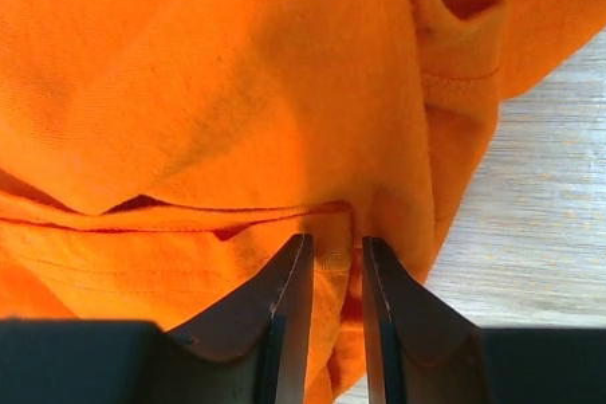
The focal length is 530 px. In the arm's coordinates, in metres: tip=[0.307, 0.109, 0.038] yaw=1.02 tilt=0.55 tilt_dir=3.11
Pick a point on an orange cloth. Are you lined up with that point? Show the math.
Orange cloth: at (185, 63)
Going straight down, the gripper lands at: (336, 243)
Offset right in the image: about -0.014 m
Offset up in the image: about 0.058 m
Image right, in the arm's axes = (cos(yaw), sin(yaw)) = (cos(1.02), sin(1.02)) = (0.523, 0.852)
Image up, in the arm's axes = (-sin(yaw), cos(yaw)) = (-0.852, 0.523)
Move = offset right * image right + offset up * image up = -0.014 * (0.523, 0.852) + 0.058 * (-0.852, 0.523) = (-0.057, 0.018) m
Target = tip + move = (0.307, 0.109) + (-0.057, 0.018) = (0.250, 0.127) m
Length of the move = sqrt((-0.057)^2 + 0.018^2) = 0.060 m
Lined up (within 0.02 m)? 0.060 >= 0.02, so no
